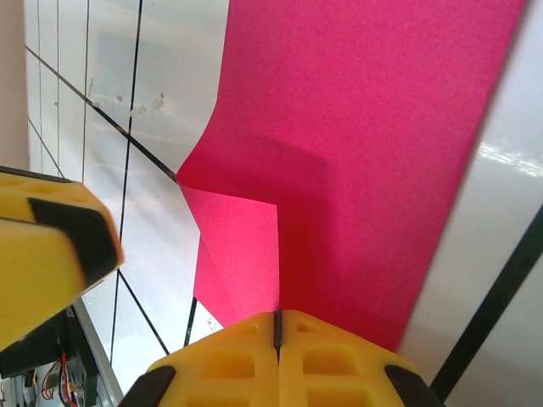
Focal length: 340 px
Q1. how much to nudge the hand left or right for the pink sheet near [351, 102]
Report lengths in inches.
A1. Right 0.7 inches.

Q2. Homework: in the wrist camera image, how far above or below the gripper axis is the pink sheet near [351, 102]?
a. up 2.3 inches b. down 2.3 inches
A2. a. up 2.3 inches

Q3. if the hand moves 1.3 inches straight ahead, does it still fall short of the pink sheet near [351, 102]
a. Yes b. No
A3. b. No

